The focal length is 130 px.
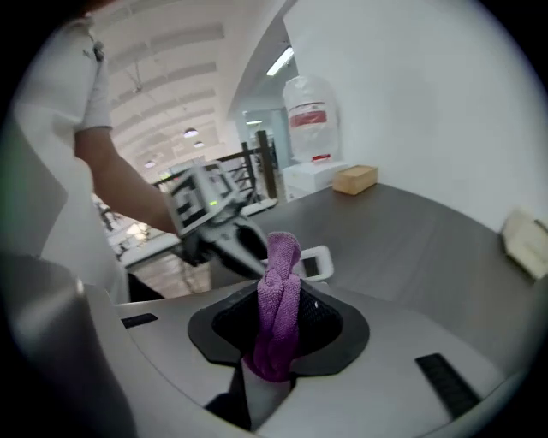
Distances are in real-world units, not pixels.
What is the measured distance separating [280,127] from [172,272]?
4433mm

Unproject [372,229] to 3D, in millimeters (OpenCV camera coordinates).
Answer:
(244, 34, 297)

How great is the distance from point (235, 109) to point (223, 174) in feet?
14.178

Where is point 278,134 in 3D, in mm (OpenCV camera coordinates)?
(-21, -2631, 3705)

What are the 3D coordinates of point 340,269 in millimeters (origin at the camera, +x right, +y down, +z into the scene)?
(118, 102, 225)

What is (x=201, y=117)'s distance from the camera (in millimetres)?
3062

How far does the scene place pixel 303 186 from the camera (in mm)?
656

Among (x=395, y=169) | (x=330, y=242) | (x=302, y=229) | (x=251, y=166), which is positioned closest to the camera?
(x=330, y=242)

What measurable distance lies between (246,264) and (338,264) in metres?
0.181

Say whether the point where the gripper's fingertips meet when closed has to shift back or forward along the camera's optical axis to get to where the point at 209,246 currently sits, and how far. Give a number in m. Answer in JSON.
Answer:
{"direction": "forward", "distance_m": 0.047}

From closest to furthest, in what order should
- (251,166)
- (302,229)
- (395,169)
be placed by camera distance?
1. (302,229)
2. (395,169)
3. (251,166)

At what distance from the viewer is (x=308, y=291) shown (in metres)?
0.080

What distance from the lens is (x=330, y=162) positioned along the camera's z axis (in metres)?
0.641

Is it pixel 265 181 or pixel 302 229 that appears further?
pixel 265 181

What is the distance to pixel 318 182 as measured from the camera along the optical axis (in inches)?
23.32

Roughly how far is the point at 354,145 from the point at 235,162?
1.925 m

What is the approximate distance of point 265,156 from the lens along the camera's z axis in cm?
193.3

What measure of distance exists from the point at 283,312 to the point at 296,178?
2.208ft

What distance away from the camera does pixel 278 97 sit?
313.4 cm

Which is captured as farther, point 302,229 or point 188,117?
point 188,117

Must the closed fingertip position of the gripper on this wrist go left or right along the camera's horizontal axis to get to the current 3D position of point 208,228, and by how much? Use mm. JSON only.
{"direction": "left", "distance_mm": 79}

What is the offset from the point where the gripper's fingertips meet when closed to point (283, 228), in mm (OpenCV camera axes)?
(20, -18, 270)

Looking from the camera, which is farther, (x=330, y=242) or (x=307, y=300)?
(x=330, y=242)

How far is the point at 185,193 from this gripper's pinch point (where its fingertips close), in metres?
0.129

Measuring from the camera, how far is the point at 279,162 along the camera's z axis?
408.2cm

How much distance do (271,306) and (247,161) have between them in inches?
87.15

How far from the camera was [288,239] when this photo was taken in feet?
0.354
